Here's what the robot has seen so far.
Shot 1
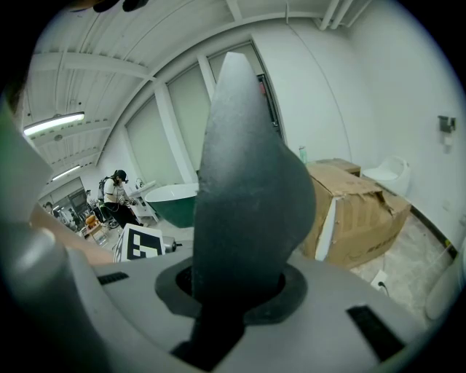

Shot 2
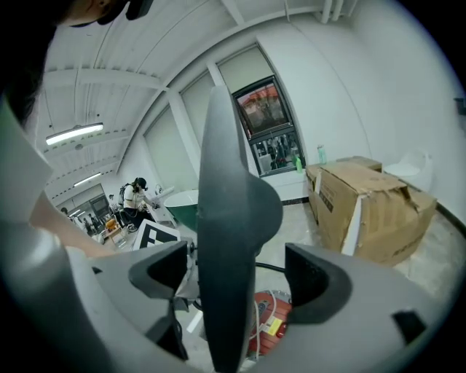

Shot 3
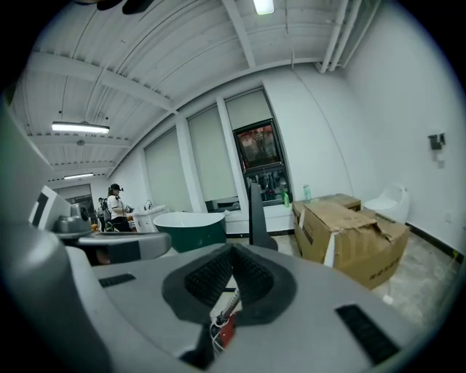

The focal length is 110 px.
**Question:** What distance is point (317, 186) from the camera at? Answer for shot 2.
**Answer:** 73.0cm.

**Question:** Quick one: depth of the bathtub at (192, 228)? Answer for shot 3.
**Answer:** 132.1cm.

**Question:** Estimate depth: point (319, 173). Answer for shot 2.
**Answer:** 68.0cm.

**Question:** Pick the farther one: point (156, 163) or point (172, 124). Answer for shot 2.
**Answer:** Point (156, 163).

